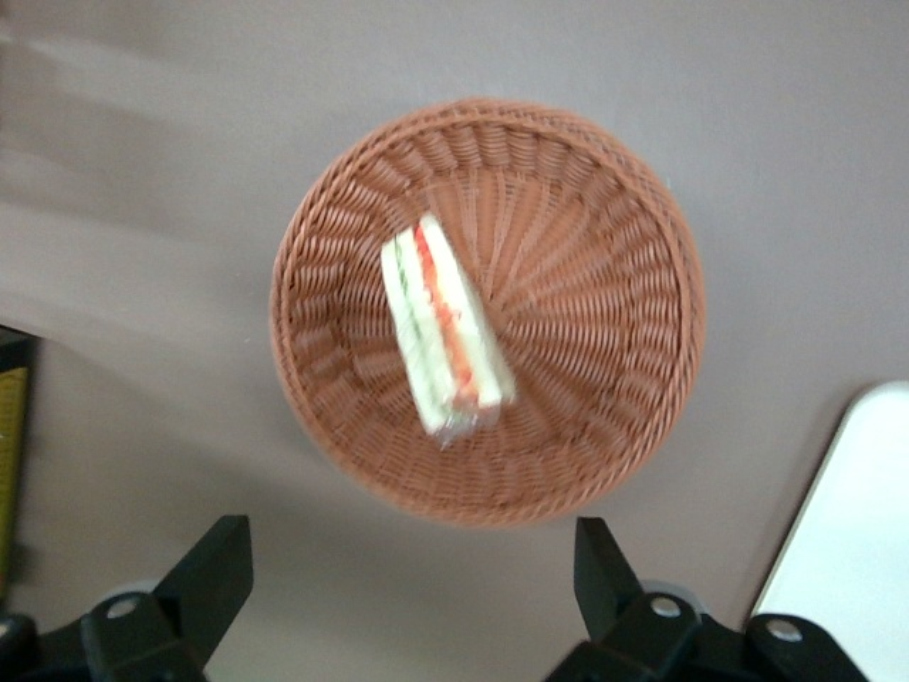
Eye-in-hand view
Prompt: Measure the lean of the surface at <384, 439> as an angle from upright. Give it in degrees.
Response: 35

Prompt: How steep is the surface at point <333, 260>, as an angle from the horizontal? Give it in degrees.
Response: 62

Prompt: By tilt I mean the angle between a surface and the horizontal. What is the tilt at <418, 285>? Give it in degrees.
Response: 49

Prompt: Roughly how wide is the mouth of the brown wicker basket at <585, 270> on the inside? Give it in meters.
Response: 0.273

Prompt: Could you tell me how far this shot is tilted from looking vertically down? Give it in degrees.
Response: 13

